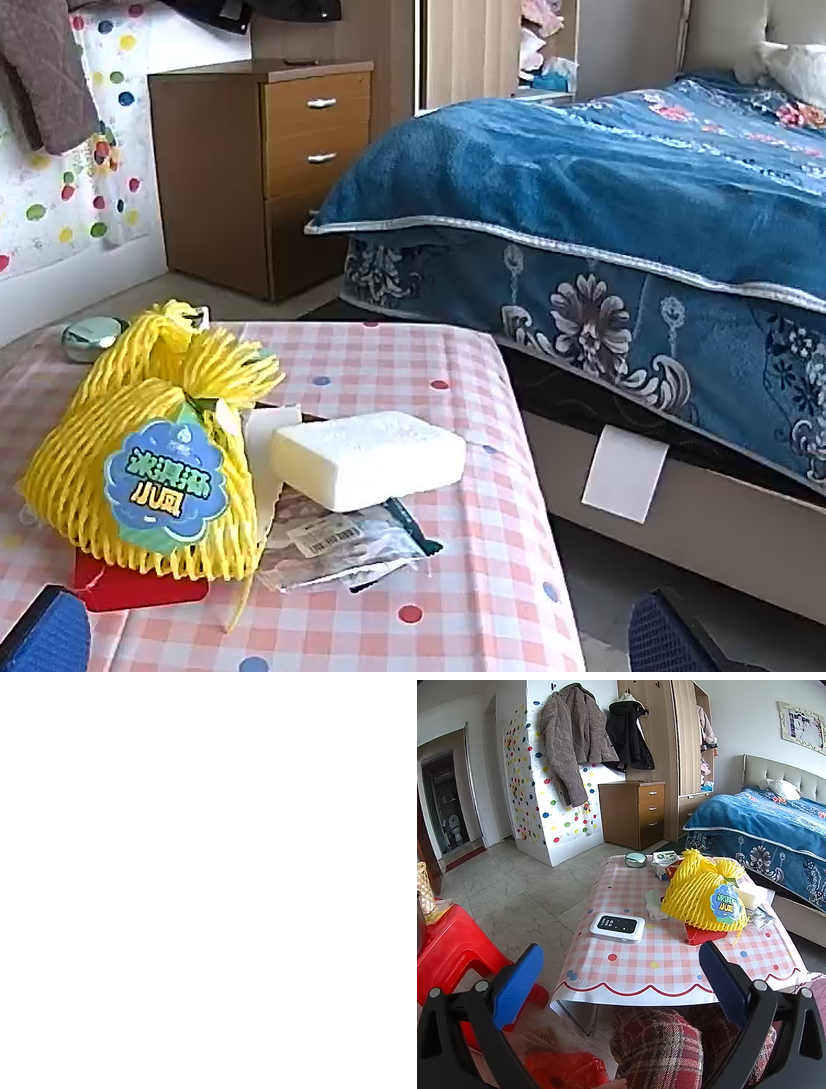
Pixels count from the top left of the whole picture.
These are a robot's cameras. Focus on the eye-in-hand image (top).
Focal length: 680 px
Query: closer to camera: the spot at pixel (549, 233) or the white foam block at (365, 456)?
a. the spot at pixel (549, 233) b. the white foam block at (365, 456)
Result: b. the white foam block at (365, 456)
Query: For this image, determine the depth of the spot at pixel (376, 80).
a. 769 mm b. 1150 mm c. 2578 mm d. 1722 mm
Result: d. 1722 mm
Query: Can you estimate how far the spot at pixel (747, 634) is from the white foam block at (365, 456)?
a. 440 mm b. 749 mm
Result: b. 749 mm
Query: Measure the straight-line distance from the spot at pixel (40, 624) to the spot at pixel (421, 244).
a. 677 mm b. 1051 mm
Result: a. 677 mm
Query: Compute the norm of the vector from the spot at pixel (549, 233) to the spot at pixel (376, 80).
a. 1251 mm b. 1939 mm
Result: a. 1251 mm
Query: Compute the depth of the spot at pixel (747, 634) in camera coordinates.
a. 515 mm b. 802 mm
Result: b. 802 mm
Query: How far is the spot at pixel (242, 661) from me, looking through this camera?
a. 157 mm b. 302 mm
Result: b. 302 mm
